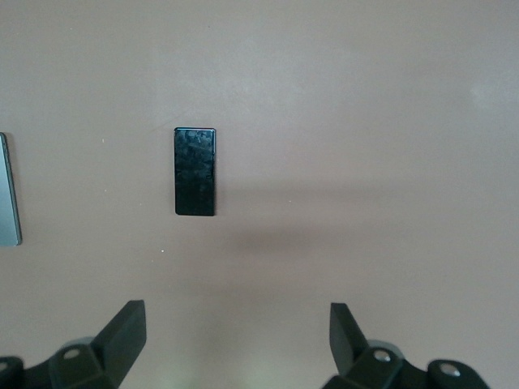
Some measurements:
Aligning the claw with the phone at 195,143 in the gripper frame takes 10 cm left and 11 cm up.
Projected onto the approach axis, the distance from the fingertips to the phone at 195,143 comes to 40 cm.
